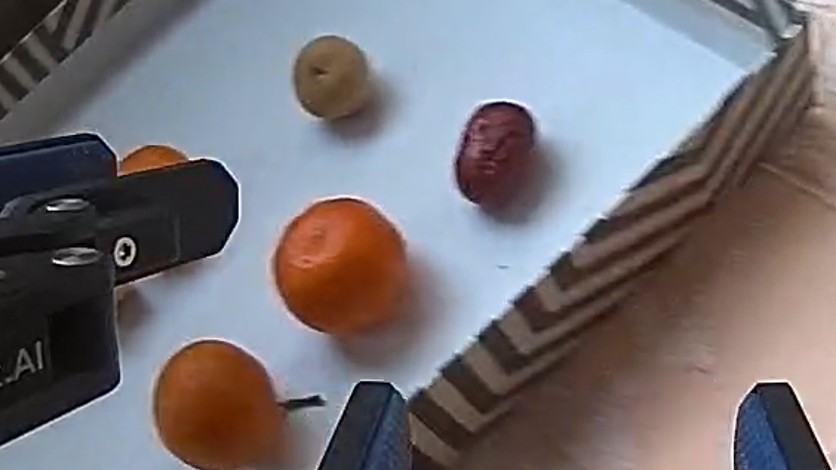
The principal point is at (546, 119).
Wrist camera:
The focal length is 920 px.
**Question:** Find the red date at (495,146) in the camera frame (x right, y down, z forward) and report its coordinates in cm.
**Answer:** (-1.5, -0.8, 23.0)

